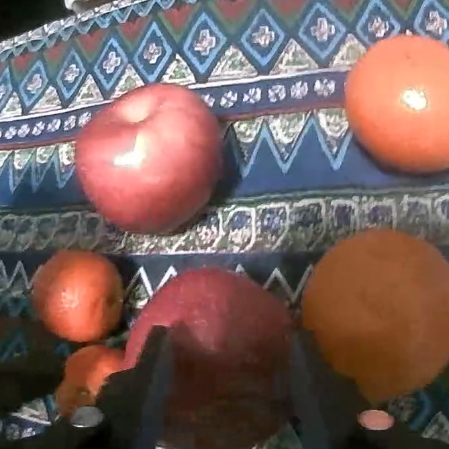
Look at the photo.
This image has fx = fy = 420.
Is the red apple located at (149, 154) narrow enough to fit between fingers that open to 1 inch?
A) No B) Yes
-> A
left or right: which way must the red apple shift to be centred horizontally in the frame?
A) left B) right
-> B
